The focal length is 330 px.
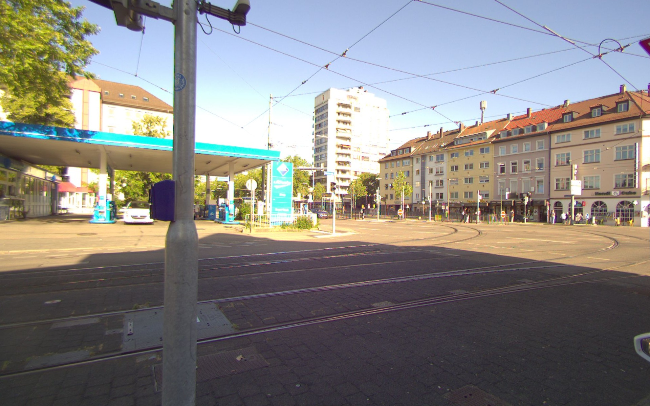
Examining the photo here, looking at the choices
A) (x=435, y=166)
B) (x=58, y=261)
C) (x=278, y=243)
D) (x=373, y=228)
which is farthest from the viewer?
(x=435, y=166)

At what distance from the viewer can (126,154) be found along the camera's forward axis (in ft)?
78.7

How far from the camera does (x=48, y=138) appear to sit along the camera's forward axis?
1852 cm

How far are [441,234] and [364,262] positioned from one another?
10.1m

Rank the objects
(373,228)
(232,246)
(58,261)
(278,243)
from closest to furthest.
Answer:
(58,261) < (232,246) < (278,243) < (373,228)

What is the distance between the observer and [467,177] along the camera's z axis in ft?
235

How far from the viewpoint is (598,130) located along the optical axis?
160 ft

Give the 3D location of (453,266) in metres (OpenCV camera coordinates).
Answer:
(2.97, 1.38, 7.85)

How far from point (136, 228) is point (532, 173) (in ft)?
198

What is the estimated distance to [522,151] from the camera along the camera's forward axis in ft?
192

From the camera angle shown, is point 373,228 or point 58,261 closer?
point 58,261

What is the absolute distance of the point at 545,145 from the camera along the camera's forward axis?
55288 millimetres

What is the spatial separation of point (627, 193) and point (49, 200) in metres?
73.0

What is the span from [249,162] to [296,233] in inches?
492

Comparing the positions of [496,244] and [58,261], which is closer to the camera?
[58,261]

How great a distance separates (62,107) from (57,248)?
44.5m

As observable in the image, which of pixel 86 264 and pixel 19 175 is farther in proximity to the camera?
pixel 19 175

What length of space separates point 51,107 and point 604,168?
76411 millimetres

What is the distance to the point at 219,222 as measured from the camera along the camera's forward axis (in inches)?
924

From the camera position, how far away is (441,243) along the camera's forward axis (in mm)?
12594

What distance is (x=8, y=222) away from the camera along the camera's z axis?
1731 cm

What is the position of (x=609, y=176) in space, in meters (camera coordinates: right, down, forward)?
(40.48, -3.99, 47.78)

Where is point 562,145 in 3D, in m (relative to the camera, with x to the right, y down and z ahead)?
(37.47, -9.14, 53.08)
